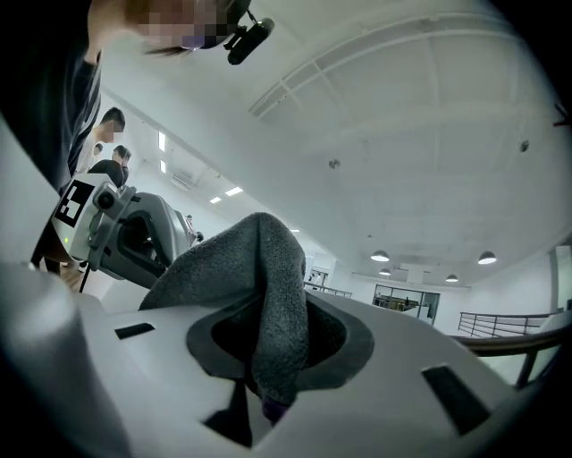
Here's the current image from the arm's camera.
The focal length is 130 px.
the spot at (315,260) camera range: 5.97 m
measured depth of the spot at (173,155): 4.22 m
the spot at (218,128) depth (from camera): 1.81 m
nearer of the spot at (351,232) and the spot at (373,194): the spot at (373,194)
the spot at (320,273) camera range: 5.53 m
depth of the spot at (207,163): 1.93 m
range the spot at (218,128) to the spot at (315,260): 5.86 m
